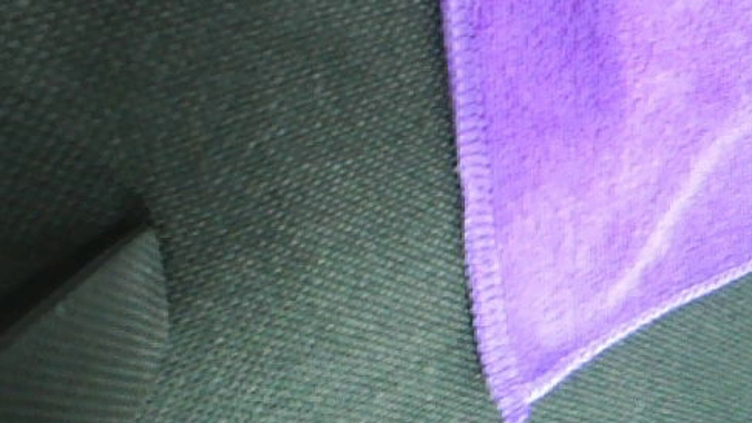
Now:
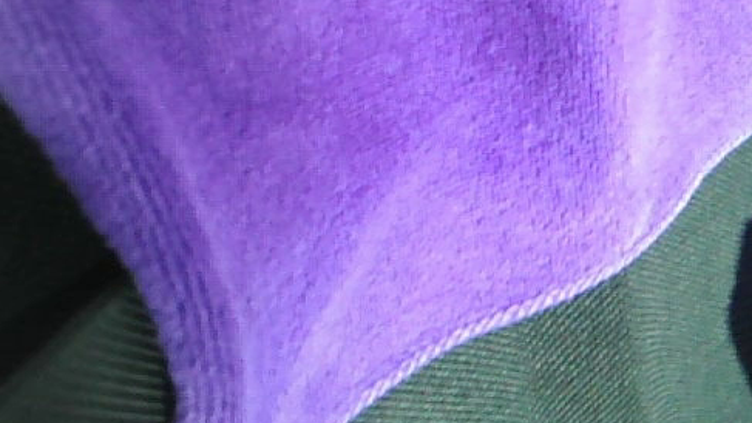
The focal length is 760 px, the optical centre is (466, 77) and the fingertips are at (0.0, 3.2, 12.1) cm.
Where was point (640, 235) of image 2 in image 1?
out of view
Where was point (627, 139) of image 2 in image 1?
out of view
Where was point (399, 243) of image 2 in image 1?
[716, 179]
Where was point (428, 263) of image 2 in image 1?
[736, 200]
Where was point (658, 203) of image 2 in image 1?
out of view
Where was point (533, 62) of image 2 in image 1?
out of view
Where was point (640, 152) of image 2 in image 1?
out of view
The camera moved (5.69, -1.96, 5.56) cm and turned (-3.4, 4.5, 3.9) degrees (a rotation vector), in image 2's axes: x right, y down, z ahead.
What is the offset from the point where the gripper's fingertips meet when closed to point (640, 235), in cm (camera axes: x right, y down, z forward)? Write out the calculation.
In image 1: out of view, so can't triangulate
Depth ≈ 15.9 cm
Right of the camera = (x - centre x) · depth / focal length = (640 - 466) · 15.9 / 760 = 3.6 cm
Down from the camera = (y - centre y) · depth / focal length = (235 - 77) · 15.9 / 760 = 3.3 cm
Offset = (right, down, depth) - fingertips = (3.6, 3.3, 15.9) - (0.0, 3.2, 12.1) = (3.6, 0.1, 3.8) cm
Between the fingers? no
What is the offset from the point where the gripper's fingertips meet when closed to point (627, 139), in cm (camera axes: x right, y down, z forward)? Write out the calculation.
In image 1: out of view, so can't triangulate
Depth ≈ 15.2 cm
Right of the camera = (x - centre x) · depth / focal length = (627 - 466) · 15.2 / 760 = 3.2 cm
Down from the camera = (y - centre y) · depth / focal length = (139 - 77) · 15.2 / 760 = 1.2 cm
Offset = (right, down, depth) - fingertips = (3.2, 1.2, 15.2) - (0.0, 3.2, 12.1) = (3.2, -2.0, 3.1) cm
Between the fingers? no
